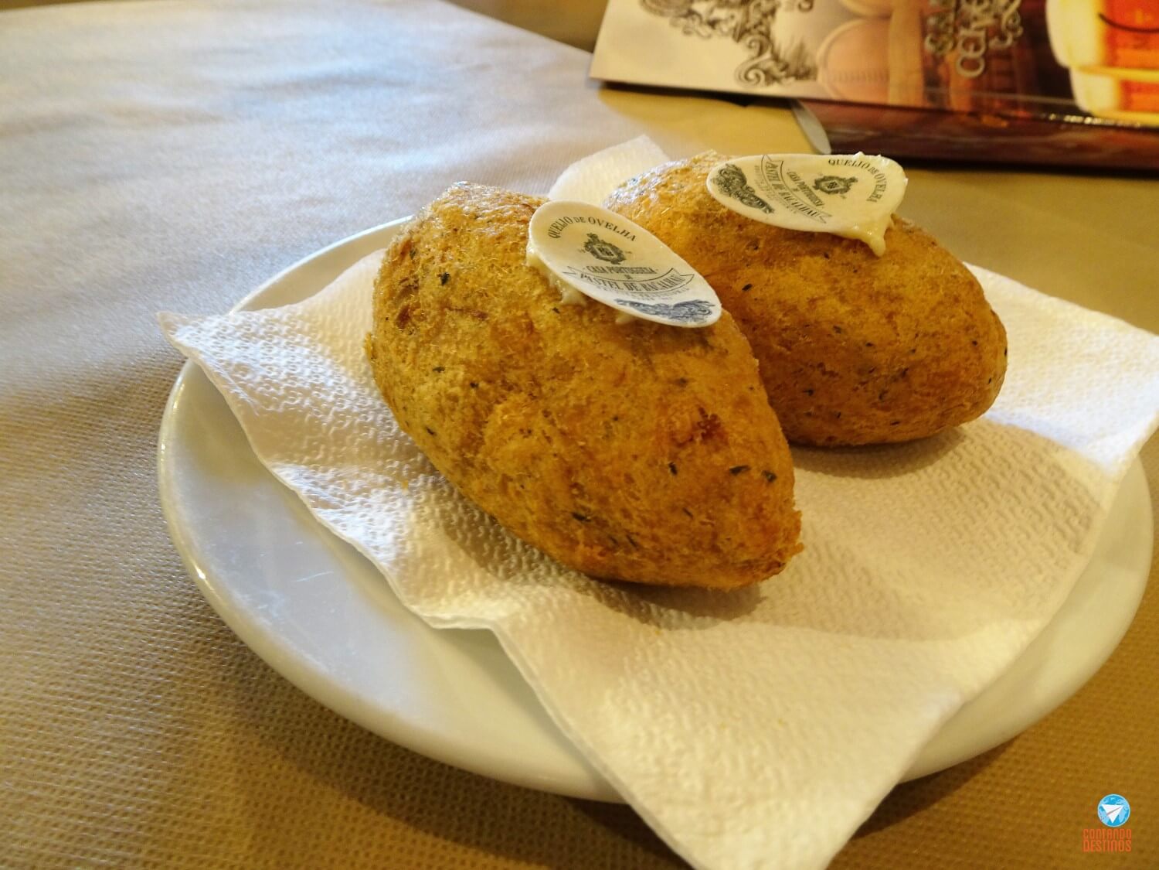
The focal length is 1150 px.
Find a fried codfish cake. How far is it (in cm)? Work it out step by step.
Pixel: (579, 407)
Opposite edges: (384, 261), (787, 561)
Size in the image = √((787 − 384)² + (561 − 261)²) = 502 px
Physical size ≈ 9.1 cm
Depth = focal length × physical size ÷ size in the image = 1150 × 9.1 ÷ 502 = 20.8 cm
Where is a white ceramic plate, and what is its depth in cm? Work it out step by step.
Pixel: (470, 667)
Opposite edges: (178, 549), (1075, 688)
Size in the image = √((1075 − 178)² + (688 − 549)²) = 908 px
Physical size ≈ 15.7 cm
Depth = focal length × physical size ÷ size in the image = 1150 × 15.7 ÷ 908 = 19.9 cm
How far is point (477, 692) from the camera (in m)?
0.19
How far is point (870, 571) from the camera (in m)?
0.22
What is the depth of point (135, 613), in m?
0.23
